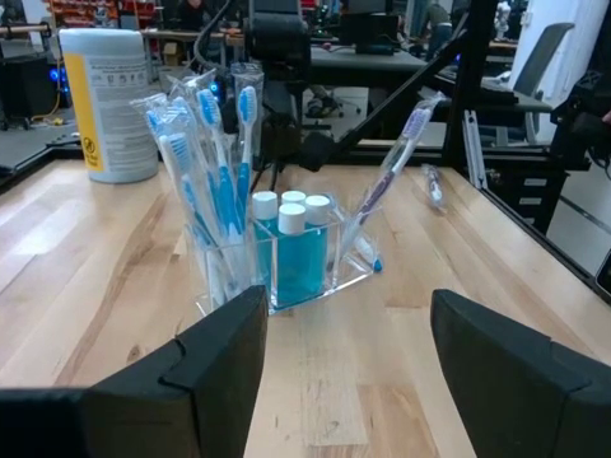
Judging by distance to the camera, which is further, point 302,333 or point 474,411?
point 302,333

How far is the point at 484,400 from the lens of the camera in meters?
0.079

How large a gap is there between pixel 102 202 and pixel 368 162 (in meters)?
0.471

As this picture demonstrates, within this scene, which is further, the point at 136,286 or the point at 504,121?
the point at 504,121

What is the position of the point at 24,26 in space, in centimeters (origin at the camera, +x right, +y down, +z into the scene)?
(-245.5, -177.6, 362.6)

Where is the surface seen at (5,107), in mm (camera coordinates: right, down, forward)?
(-2546, -1033, 3519)

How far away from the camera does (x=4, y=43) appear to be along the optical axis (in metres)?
3.705

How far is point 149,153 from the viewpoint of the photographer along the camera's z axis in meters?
0.667

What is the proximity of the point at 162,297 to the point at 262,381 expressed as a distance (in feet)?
0.480

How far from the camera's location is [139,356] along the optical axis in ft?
1.092

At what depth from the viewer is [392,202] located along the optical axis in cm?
61.3

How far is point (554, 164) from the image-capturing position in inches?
33.21

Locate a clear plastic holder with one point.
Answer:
(308, 260)

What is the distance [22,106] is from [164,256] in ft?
12.992

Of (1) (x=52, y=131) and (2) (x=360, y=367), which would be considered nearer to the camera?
(2) (x=360, y=367)

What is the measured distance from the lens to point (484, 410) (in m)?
0.080

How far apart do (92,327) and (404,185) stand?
1.622ft

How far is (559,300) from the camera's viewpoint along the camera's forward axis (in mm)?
421
